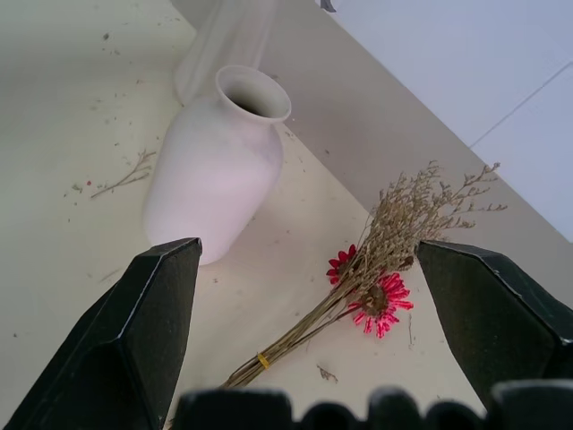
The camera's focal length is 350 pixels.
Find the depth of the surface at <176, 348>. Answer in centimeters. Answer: 8.0 cm.
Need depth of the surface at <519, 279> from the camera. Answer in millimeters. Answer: 70 mm.
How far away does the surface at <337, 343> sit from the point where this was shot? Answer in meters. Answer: 0.299 m.
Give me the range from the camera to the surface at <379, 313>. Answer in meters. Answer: 0.296 m.
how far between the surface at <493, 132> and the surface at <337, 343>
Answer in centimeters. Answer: 53.0 cm.
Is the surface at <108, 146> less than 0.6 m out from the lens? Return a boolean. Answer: True
